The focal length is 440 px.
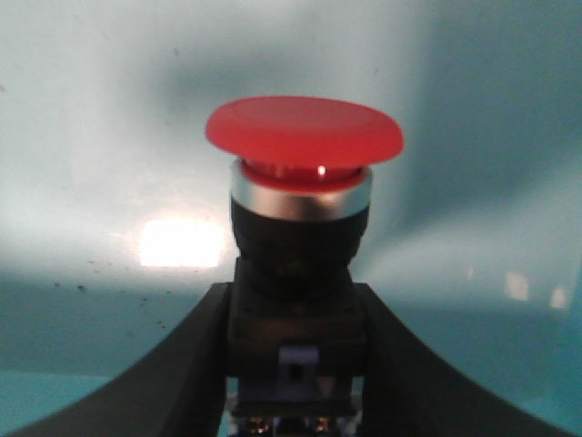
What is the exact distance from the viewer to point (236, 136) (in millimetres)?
88

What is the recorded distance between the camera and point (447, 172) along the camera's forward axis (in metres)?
0.141

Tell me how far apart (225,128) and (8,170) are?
0.097 meters

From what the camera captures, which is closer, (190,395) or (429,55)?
(190,395)

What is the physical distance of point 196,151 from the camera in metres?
0.143

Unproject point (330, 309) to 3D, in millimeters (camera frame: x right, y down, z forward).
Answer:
(8, 22, 96)

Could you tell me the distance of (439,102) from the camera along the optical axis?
5.32 inches

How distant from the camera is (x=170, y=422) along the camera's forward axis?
0.192 feet

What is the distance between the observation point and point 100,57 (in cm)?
13.5

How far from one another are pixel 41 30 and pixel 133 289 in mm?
87

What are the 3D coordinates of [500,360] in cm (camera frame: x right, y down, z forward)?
(7.4, 5.4, 16.1)

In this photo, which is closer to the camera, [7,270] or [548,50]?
[548,50]

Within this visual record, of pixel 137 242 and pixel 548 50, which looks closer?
pixel 548 50

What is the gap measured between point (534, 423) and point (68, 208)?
143mm

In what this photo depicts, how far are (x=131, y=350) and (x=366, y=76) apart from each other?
127mm

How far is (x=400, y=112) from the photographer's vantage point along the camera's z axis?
0.447 feet

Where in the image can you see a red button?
[303,137]

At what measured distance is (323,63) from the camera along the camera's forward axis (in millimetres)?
133
